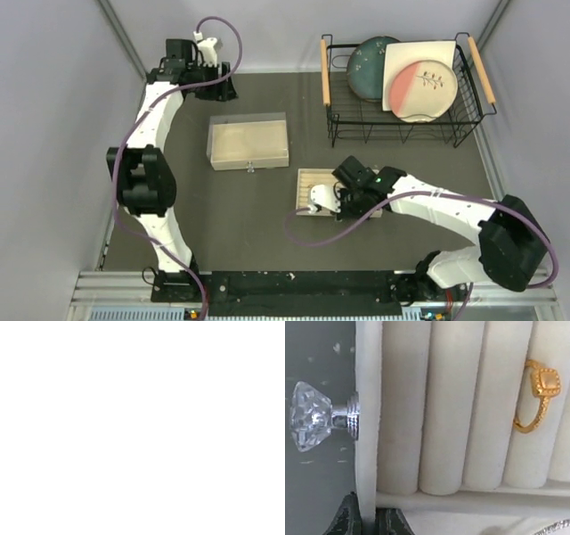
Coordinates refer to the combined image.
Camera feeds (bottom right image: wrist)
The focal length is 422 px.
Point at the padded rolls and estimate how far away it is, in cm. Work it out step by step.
Location: (438, 338)
Edges: (431, 337), (481, 342)
Apparent size = √((481 − 431)² + (342 − 337)²) = 50 px
True size ≈ 1.8 cm
Depth = focal length × true size ÷ apparent size = 422 × 1.8 ÷ 50 = 15.2 cm
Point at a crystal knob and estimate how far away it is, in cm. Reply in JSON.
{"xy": [315, 415], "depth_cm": 16.2}
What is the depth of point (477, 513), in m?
0.174
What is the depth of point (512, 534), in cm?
20.0
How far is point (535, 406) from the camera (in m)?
0.159
